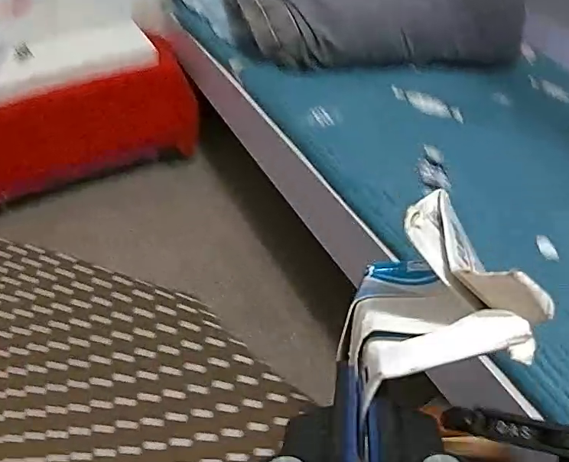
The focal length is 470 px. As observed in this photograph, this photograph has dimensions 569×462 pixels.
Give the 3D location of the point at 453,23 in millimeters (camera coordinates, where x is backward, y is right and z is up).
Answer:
(-1109, 431, 562)

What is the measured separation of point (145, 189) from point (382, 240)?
2.893ft

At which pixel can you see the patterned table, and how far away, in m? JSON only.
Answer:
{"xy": [84, 396], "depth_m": 0.196}

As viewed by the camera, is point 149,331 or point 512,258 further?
point 512,258

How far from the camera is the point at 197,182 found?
1.42m

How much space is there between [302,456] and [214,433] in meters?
0.12

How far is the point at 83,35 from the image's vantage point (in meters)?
1.28

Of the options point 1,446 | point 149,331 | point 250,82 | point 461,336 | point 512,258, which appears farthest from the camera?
point 250,82

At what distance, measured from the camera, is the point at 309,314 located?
1103 millimetres

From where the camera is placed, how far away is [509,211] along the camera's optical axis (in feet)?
2.52

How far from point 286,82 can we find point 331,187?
0.35 metres

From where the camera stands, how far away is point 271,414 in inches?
7.88

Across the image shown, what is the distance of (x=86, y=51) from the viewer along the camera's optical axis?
118.7 cm

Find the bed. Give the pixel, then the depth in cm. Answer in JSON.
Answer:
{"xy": [505, 159], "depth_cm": 89.9}

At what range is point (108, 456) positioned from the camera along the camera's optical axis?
7.01 inches

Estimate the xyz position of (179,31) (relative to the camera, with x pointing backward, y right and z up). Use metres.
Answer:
(-1.347, -0.340, 0.614)

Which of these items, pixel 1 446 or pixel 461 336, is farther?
pixel 1 446

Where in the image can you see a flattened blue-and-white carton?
[428,297]

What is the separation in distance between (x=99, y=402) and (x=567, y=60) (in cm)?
176.6

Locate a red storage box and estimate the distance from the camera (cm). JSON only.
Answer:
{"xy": [69, 121], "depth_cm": 116.0}

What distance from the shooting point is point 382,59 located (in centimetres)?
111.6
